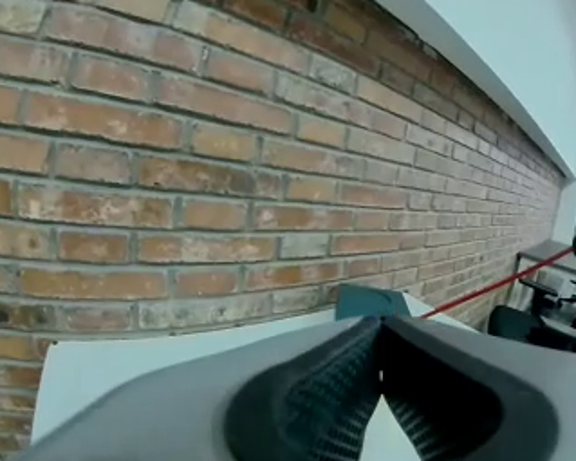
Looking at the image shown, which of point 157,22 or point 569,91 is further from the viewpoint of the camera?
point 569,91

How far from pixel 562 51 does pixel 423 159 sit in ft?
4.453

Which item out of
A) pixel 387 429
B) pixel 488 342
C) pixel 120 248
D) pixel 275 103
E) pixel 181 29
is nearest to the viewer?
pixel 488 342

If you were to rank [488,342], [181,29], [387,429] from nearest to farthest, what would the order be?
[488,342]
[387,429]
[181,29]

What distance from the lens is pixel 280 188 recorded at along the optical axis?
504mm

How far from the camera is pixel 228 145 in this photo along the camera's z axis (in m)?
0.440

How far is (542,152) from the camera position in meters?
1.208

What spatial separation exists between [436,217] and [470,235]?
30.1 cm

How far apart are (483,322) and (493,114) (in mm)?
1151

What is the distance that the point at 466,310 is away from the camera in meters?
1.077

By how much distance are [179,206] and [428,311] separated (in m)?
0.615

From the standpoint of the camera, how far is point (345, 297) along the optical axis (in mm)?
556

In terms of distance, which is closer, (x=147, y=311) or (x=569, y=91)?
(x=147, y=311)

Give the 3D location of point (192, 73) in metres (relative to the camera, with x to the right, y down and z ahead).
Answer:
(-0.156, -0.228, 0.380)

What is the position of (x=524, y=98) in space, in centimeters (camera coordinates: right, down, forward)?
(79.3, -44.8, 62.9)

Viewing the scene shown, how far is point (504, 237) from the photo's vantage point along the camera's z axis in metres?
1.132

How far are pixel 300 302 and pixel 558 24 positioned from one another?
6.011ft

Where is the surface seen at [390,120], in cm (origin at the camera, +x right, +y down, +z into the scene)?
(23.3, -25.9, 57.1)

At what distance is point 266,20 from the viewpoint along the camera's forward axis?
0.391 m

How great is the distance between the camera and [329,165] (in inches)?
21.03

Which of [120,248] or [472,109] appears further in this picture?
[472,109]

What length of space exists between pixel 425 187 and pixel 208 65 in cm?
61.5

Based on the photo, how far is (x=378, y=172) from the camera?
59.7 cm
